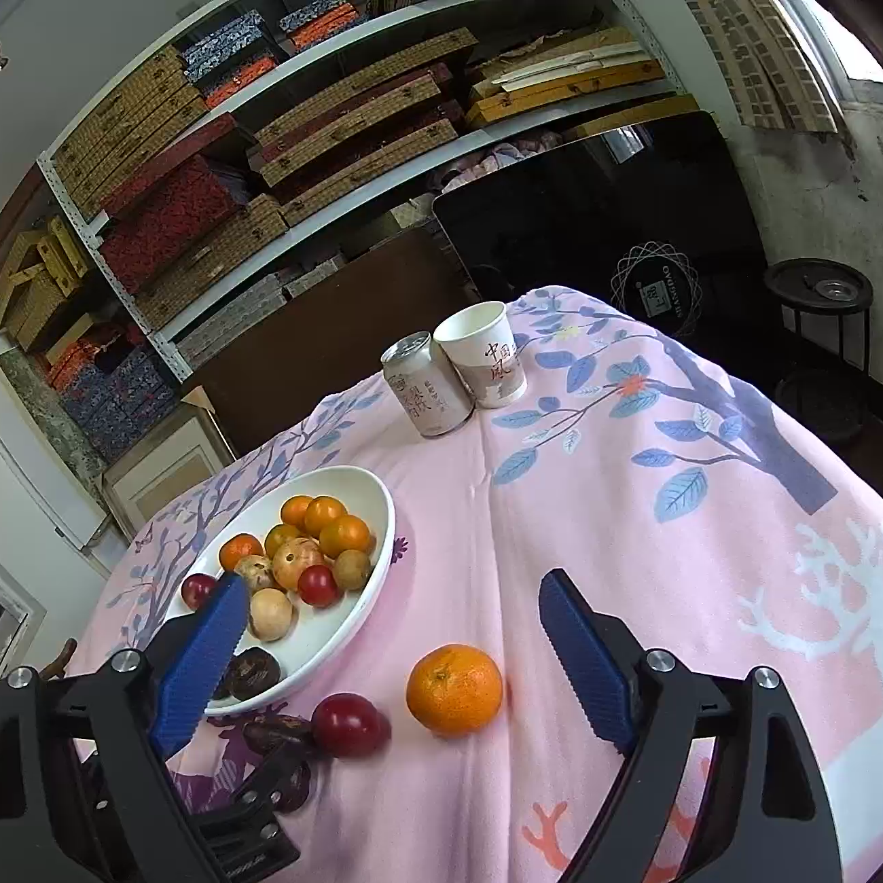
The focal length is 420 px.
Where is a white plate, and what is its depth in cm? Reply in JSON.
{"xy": [304, 645], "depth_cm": 27.4}
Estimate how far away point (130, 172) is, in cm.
82.2
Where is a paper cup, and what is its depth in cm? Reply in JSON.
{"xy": [478, 338], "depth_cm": 33.9}
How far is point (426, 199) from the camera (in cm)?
105.4
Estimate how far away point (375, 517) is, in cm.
32.8
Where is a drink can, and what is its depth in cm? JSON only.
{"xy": [418, 369], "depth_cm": 37.4}
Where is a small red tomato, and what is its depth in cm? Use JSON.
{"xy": [350, 728], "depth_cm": 18.1}
